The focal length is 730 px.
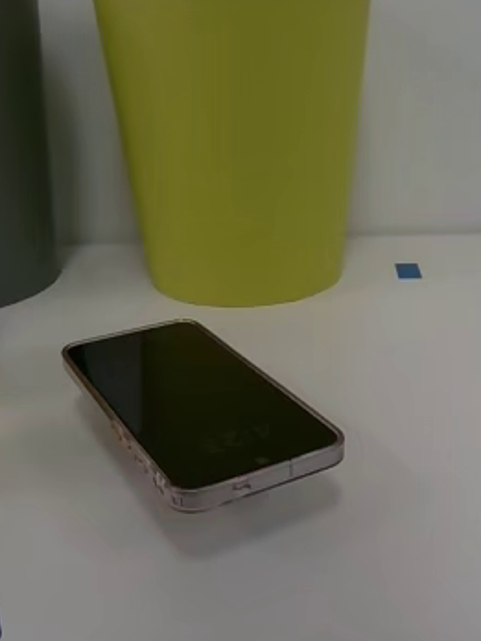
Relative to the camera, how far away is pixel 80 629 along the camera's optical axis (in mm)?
256

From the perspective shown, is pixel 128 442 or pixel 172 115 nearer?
pixel 128 442

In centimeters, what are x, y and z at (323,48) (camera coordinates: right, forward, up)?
(5.4, 47.8, 17.3)

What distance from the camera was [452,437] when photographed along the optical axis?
1.196 feet

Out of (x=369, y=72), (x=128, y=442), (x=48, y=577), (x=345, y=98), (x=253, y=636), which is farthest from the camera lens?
(x=369, y=72)

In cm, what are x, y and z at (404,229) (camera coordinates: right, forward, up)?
(15.8, 69.9, 8.7)

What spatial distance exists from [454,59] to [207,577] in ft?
1.71

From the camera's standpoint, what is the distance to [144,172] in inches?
20.91

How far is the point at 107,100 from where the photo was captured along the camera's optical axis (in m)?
0.65

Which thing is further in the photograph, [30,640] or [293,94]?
[293,94]

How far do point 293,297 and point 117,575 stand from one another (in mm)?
307

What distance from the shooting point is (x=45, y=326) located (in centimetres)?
52.4

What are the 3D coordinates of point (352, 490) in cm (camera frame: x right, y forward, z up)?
(5.2, 32.7, -7.9)

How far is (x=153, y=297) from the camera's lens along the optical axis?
57.1cm

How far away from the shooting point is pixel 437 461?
1.128ft

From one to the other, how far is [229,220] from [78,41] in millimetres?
238

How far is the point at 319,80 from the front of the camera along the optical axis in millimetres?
488

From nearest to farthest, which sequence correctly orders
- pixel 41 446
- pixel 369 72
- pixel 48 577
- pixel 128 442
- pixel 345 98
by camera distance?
pixel 48 577
pixel 128 442
pixel 41 446
pixel 345 98
pixel 369 72

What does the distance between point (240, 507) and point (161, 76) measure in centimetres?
29.3

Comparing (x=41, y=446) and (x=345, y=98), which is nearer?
(x=41, y=446)

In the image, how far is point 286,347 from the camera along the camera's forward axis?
1.558 ft

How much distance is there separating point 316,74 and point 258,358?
0.620 ft

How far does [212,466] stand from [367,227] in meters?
0.46
